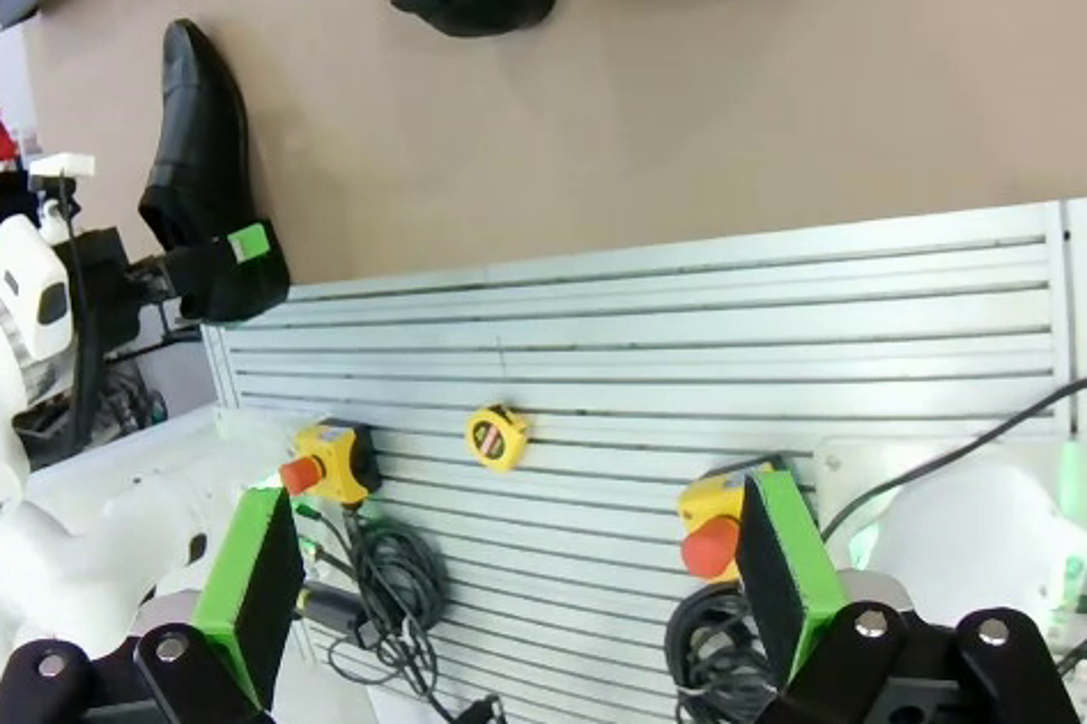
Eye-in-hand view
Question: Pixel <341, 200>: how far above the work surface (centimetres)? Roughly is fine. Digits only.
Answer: 0

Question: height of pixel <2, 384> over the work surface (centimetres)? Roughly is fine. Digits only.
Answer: 28

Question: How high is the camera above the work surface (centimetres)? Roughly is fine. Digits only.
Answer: 43

